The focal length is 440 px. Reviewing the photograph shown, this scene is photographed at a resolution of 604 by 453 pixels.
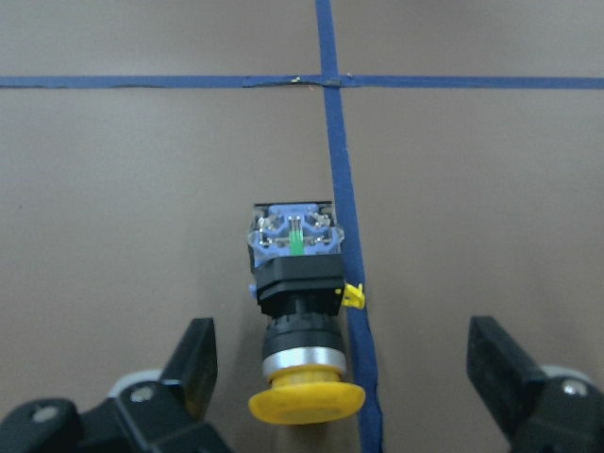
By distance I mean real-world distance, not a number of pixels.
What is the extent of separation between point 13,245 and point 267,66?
0.527ft

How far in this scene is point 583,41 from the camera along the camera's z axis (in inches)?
11.52

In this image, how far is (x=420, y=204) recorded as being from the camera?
0.215 metres

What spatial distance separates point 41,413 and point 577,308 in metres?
0.199

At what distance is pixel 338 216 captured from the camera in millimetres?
208

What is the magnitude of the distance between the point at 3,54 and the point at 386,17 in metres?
0.232

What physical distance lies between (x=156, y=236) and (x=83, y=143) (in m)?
0.068

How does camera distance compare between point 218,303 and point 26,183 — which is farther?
point 26,183

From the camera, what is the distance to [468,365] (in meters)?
0.148

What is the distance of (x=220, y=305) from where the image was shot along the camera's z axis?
182mm

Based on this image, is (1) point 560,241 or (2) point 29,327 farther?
(1) point 560,241

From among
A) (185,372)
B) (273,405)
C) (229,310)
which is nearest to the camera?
(185,372)

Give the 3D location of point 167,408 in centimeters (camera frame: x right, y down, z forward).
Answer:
(-3.1, 4.0, 9.7)

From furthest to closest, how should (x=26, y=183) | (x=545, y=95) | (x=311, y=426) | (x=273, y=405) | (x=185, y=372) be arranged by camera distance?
1. (x=545, y=95)
2. (x=26, y=183)
3. (x=311, y=426)
4. (x=273, y=405)
5. (x=185, y=372)

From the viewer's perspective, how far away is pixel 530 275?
0.199 metres

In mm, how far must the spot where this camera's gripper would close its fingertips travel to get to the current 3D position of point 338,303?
11

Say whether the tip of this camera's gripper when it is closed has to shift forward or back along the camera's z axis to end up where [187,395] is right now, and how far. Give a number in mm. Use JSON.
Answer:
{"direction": "back", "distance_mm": 43}

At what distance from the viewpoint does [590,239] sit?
211 mm

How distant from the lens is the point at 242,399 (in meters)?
0.164

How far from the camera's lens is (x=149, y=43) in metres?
0.262

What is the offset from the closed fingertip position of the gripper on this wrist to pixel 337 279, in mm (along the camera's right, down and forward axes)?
(-1, -19, 1)

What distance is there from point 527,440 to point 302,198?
0.150m

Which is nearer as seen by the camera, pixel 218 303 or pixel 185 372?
pixel 185 372

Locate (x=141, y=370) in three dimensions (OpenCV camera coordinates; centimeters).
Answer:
(-6.4, 5.5, 16.6)

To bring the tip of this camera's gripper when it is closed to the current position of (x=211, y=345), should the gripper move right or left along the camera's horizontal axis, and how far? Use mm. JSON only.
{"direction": "left", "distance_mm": 43}

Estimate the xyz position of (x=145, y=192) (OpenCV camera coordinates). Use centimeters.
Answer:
(-7.7, -1.5, 20.8)

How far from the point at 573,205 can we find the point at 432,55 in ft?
0.404
